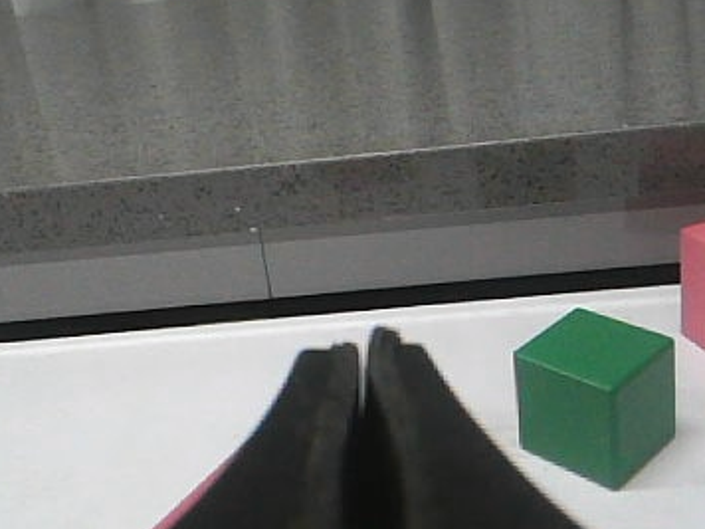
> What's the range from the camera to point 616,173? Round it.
52 cm.
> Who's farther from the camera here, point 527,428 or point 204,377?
Point 204,377.
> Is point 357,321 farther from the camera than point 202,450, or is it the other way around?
Point 357,321.
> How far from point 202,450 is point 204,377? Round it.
7 cm.
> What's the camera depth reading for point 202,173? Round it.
53 cm.
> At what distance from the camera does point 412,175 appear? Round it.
53 cm.
